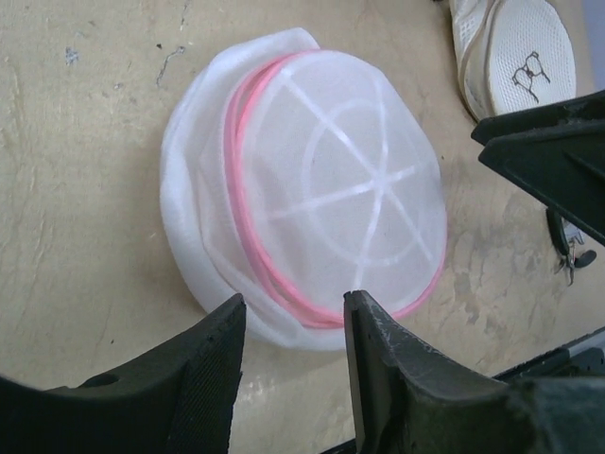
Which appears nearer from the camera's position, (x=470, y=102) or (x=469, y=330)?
(x=469, y=330)

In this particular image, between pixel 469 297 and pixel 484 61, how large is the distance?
0.214m

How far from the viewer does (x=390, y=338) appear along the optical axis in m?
0.099

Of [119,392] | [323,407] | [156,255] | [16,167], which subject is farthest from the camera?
[323,407]

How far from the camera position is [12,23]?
0.186m

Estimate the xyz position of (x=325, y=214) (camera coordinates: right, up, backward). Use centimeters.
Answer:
(1.1, 0.6, -19.9)

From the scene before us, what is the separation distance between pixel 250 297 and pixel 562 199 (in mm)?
153

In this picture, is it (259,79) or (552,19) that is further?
(552,19)

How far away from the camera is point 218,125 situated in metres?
0.188

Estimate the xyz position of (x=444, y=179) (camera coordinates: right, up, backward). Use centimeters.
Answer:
(12.6, 4.2, -35.2)

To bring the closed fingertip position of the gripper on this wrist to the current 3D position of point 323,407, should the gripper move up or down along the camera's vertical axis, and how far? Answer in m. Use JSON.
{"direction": "down", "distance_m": 0.086}

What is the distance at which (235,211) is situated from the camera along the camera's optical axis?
17.7cm

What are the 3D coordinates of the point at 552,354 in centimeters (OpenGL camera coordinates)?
(27.3, -13.9, -42.5)

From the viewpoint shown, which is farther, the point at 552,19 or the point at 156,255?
the point at 552,19

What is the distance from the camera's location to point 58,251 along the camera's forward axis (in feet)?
0.606

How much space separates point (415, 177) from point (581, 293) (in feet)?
1.285

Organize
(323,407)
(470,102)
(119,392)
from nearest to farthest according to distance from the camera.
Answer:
(119,392) → (323,407) → (470,102)

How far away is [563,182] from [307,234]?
121 millimetres

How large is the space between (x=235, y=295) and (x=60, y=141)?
0.385 ft

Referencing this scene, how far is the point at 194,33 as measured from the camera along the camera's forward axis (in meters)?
0.235

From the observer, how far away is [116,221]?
200 millimetres

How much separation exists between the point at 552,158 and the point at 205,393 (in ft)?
0.577

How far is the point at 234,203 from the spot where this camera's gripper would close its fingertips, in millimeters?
54

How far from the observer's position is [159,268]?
208 millimetres

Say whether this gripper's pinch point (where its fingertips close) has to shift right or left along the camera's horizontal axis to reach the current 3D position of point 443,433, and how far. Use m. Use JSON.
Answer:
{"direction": "right", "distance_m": 0.018}

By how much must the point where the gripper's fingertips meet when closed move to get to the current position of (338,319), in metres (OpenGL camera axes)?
(0.019, -0.020, -0.056)

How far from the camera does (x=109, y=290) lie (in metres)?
0.194
